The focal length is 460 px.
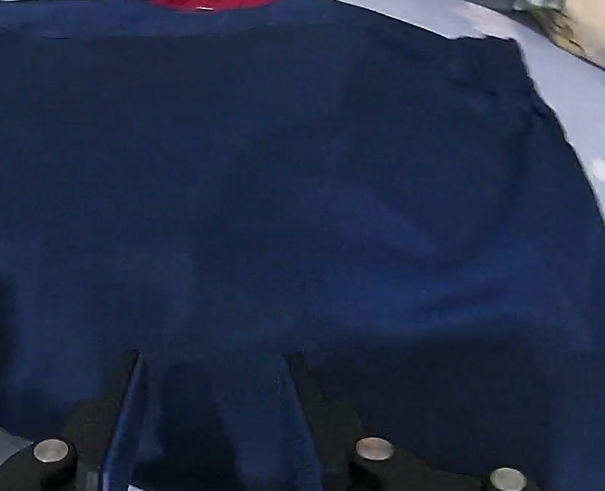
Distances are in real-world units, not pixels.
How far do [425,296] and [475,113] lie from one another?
5.61 inches

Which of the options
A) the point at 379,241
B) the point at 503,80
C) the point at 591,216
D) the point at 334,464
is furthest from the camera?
the point at 503,80

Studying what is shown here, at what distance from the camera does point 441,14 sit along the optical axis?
1.313 ft

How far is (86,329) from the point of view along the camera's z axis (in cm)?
14.1

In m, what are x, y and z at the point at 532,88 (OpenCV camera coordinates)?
(0.162, -0.104, 0.276)

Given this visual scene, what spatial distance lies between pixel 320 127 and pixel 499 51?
0.573 ft

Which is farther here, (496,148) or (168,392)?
(496,148)

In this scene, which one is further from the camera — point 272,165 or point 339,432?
point 272,165

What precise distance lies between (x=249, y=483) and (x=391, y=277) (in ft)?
0.294

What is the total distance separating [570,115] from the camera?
0.337 m

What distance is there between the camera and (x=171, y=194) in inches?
6.76

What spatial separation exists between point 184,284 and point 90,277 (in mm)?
34

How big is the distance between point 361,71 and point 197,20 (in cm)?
11.7

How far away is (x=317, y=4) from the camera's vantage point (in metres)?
0.265

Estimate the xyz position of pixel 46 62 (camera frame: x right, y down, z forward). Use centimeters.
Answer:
(-14.1, -10.7, 21.8)

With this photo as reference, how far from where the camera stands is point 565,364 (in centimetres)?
17.0

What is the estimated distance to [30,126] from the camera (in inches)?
7.23

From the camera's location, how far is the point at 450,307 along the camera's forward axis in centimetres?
17.0

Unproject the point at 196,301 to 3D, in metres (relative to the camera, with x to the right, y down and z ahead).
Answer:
(-0.036, 0.019, 0.152)

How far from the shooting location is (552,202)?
0.711 ft

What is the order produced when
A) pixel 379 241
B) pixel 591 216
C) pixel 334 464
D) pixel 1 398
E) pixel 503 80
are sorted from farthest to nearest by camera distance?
pixel 503 80 → pixel 591 216 → pixel 379 241 → pixel 1 398 → pixel 334 464

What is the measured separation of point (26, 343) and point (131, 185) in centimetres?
7.4

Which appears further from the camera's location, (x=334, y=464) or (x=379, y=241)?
(x=379, y=241)
